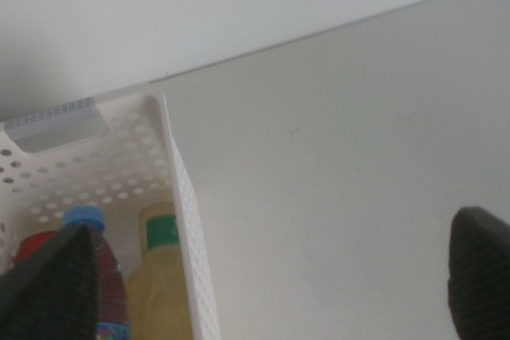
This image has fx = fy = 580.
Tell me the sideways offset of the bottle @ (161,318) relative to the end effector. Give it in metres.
left 0.074 m

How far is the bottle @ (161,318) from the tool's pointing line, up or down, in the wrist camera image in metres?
down 0.219 m

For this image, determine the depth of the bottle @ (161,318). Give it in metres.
0.420 m

